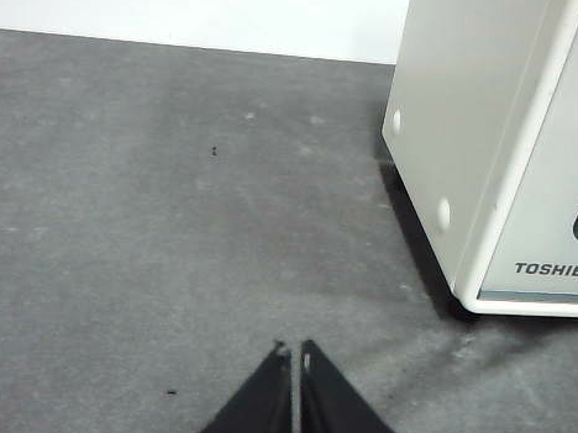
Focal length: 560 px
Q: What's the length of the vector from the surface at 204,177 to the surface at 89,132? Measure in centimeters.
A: I get 12.1 centimeters.
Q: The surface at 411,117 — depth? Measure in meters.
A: It's about 0.377 meters away.
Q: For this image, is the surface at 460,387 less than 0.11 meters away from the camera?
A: no
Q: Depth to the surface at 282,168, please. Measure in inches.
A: It's roughly 18.0 inches from the lens.
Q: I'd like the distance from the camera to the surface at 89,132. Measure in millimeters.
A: 480 millimeters from the camera.
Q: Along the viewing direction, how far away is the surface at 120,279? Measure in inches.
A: It's roughly 12.7 inches from the lens.
